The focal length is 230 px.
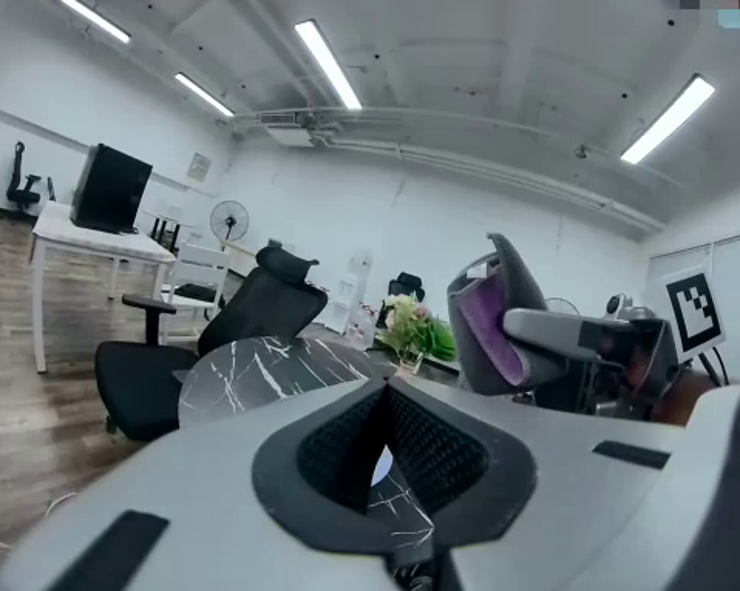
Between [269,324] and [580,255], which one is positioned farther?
[580,255]

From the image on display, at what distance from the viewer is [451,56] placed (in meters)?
1.780

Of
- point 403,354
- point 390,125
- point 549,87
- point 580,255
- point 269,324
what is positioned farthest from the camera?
point 390,125

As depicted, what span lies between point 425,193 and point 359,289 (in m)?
1.695

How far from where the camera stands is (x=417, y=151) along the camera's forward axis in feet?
8.849

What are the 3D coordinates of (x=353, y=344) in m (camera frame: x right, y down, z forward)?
(-0.224, 0.653, 3.074)

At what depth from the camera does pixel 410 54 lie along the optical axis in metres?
1.922

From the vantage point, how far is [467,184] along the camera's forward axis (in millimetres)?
2933

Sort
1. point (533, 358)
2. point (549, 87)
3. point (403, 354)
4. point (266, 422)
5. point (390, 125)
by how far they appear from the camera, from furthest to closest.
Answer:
1. point (390, 125)
2. point (549, 87)
3. point (403, 354)
4. point (533, 358)
5. point (266, 422)

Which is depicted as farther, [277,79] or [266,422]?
[277,79]

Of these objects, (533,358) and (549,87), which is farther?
(549,87)

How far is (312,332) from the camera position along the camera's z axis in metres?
3.089

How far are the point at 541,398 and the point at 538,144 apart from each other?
3.687 metres

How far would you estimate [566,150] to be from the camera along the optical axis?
2.165 m

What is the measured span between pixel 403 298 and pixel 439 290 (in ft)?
8.375

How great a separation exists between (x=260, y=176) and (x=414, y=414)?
16.992 feet

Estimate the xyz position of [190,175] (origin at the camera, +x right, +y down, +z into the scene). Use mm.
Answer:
(-3756, -2361, 3766)

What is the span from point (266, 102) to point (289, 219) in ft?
7.672

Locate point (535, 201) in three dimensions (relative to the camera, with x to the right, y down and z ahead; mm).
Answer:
(2299, -1253, 2630)

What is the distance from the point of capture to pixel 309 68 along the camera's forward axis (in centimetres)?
221.3

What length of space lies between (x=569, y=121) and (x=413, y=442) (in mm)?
3954

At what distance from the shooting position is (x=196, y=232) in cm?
425.1

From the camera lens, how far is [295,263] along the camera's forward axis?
1078 mm
